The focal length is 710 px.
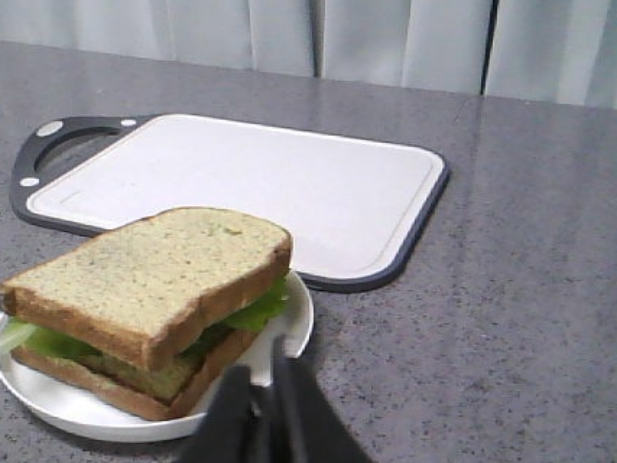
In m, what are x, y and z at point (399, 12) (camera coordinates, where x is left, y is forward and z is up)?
(-0.102, 0.814, 0.248)

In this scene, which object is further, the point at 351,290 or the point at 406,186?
the point at 406,186

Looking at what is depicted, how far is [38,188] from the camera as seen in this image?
0.586 m

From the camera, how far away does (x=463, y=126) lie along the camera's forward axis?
73.2 cm

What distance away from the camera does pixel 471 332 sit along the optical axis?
437mm

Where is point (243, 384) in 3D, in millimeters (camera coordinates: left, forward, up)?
(9, 102, -22)

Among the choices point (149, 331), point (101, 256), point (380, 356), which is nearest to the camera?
point (149, 331)

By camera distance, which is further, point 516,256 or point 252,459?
point 516,256

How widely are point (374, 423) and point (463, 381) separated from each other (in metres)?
0.061

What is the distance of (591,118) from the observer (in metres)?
0.749

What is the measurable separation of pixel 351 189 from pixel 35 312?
304 millimetres

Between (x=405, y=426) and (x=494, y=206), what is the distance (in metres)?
0.262

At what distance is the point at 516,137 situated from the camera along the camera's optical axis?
706 millimetres

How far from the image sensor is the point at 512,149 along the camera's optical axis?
682mm

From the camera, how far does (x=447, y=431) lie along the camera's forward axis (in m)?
0.366

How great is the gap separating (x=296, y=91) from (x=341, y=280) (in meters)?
0.407

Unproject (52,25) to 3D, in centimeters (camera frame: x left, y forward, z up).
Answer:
(35.7, 97.2, 28.9)

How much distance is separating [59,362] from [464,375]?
0.725 feet

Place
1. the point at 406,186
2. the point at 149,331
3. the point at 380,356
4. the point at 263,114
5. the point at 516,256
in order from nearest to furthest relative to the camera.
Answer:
1. the point at 149,331
2. the point at 380,356
3. the point at 516,256
4. the point at 406,186
5. the point at 263,114

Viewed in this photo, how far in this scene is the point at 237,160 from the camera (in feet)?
2.092

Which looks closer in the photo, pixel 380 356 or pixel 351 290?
pixel 380 356

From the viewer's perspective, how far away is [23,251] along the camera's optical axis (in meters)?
0.511

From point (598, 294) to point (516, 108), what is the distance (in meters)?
0.345
